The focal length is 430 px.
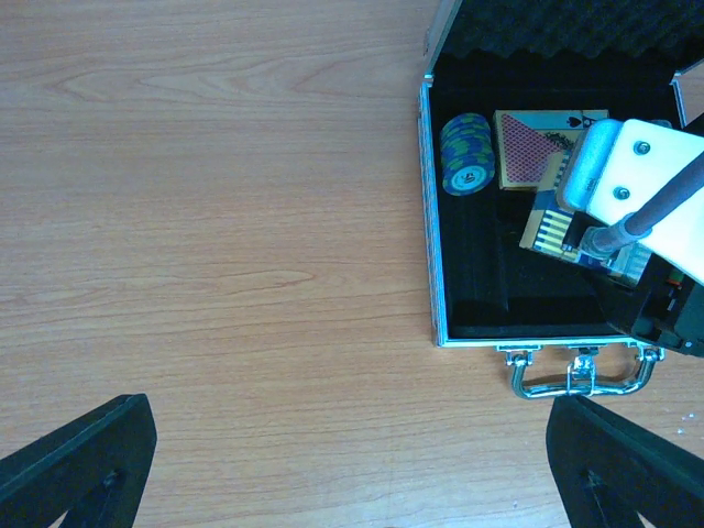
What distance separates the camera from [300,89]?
0.369m

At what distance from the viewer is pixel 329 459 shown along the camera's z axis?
30.8 cm

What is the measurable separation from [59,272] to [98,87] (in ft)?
0.535

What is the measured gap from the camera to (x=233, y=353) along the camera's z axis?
0.322m

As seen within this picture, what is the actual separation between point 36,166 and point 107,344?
163mm

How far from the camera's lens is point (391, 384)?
0.320m

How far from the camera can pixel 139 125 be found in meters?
0.361

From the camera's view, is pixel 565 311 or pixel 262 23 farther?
pixel 262 23

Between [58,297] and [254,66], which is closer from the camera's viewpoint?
[58,297]

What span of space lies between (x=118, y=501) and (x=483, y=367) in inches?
11.18

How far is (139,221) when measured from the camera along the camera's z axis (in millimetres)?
343

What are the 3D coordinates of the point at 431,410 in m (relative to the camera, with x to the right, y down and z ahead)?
(0.062, 0.106, 0.316)

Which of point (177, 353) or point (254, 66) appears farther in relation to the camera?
point (254, 66)

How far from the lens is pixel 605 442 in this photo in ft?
0.242

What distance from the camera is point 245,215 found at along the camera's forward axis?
345 millimetres

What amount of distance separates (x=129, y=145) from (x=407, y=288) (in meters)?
0.258

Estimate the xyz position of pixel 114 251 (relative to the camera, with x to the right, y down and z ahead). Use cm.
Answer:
(-18.4, -1.2, 33.7)

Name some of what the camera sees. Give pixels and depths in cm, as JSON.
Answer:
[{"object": "red card deck", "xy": [536, 149], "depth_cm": 33.3}, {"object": "case handle", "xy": [572, 373], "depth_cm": 30.9}]
